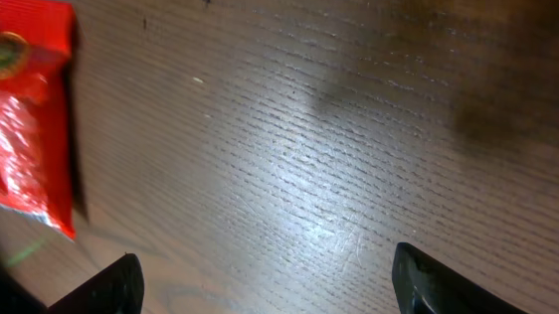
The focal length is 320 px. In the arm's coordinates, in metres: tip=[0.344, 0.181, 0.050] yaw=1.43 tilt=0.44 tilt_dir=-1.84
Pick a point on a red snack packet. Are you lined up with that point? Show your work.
Red snack packet: at (7, 46)
Going straight down, the gripper lands at: (318, 189)
Error right in the image: about -0.179 m
Error up in the image: about 0.060 m
Image right, in the arm's axes = (cos(yaw), sin(yaw)) = (cos(1.43), sin(1.43)) = (0.140, 0.990)
Image up, in the arm's axes = (-sin(yaw), cos(yaw)) = (-0.990, 0.140)
Move = error right * image right + error up * image up = -0.179 * (0.140, 0.990) + 0.060 * (-0.990, 0.140) = (-0.084, -0.169) m
Goal = tip + move = (0.344, 0.181) + (-0.084, -0.169) = (0.260, 0.012) m
Distance to move = sqrt((-0.084)^2 + (-0.169)^2) = 0.189 m
Lined up (within 0.02 m)? 0.189 >= 0.02, so no
